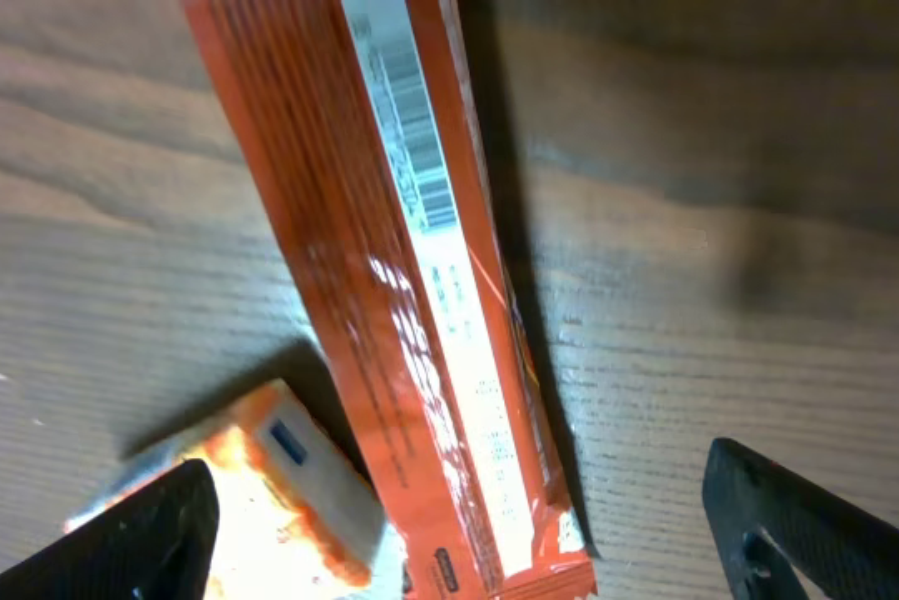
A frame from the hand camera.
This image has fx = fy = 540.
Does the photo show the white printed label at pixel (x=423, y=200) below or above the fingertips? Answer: Above.
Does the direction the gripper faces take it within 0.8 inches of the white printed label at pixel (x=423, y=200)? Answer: Nope.
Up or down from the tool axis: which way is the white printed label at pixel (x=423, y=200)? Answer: up
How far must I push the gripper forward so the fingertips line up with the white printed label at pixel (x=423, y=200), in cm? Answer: 2.2
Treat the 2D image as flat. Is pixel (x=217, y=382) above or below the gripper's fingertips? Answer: Above.
